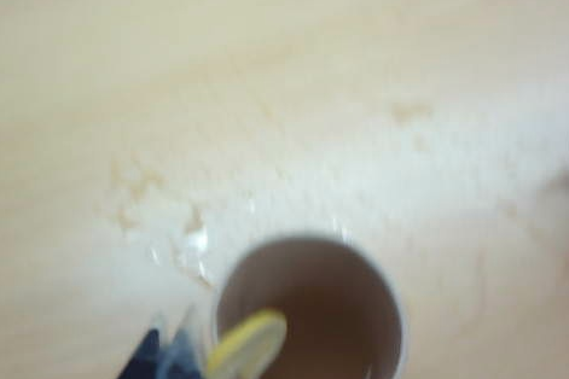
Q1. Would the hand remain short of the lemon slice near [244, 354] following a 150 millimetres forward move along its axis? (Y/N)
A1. N

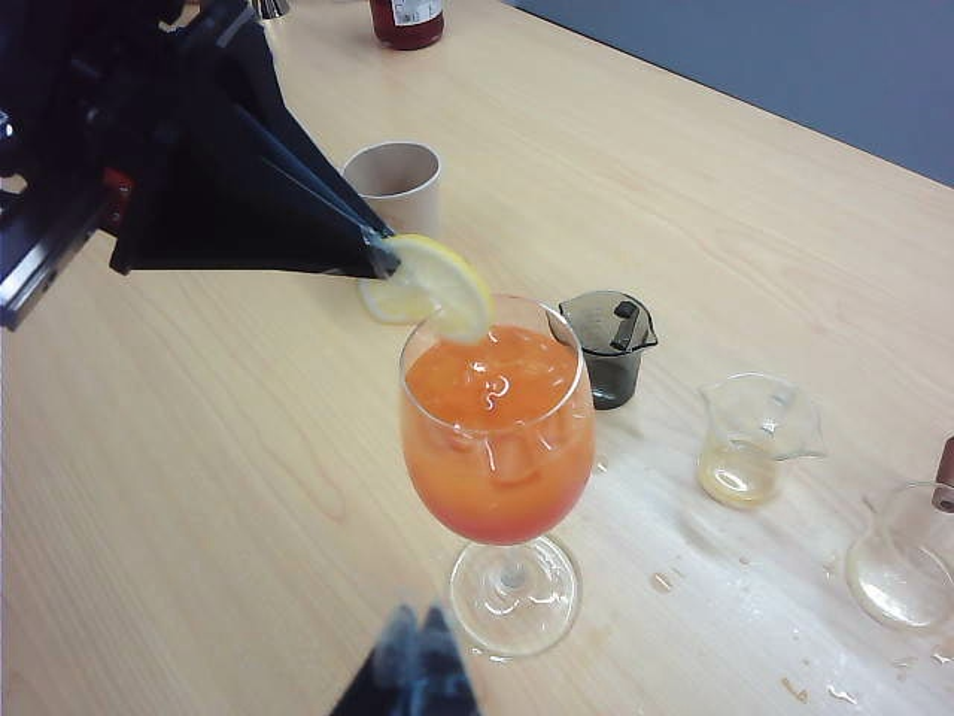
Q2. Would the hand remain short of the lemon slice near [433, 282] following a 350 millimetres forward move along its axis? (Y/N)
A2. N

